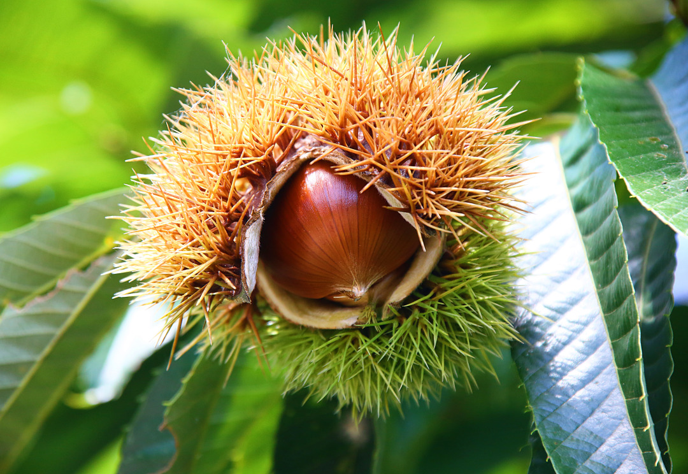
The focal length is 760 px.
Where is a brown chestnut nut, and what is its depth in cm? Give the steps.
Position in the image: (333, 237)
Edges: (265, 220), (411, 255)
Apparent size = sqrt((411 - 265)^2 + (255 - 220)^2) = 150 px
True size ≈ 2.8 cm
Distance = focal length * true size / apparent size = 760 * 2.8 / 150 = 14.2 cm
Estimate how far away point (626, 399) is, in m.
0.131
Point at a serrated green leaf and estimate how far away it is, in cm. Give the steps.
Position in the image: (581, 320)
Edges: (565, 138), (598, 471)
Apparent size = sqrt((598 - 565)^2 + (471 - 138)^2) = 335 px
True size ≈ 6.2 cm
Distance = focal length * true size / apparent size = 760 * 6.2 / 335 = 14.1 cm
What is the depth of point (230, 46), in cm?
20.8
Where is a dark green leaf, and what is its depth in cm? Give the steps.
Position in the image: (653, 307)
Edges: (641, 206), (668, 470)
Apparent size = sqrt((668 - 641)^2 + (470 - 206)^2) = 265 px
True size ≈ 5.4 cm
Distance = focal length * true size / apparent size = 760 * 5.4 / 265 = 15.5 cm
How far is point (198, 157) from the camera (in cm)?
14.2
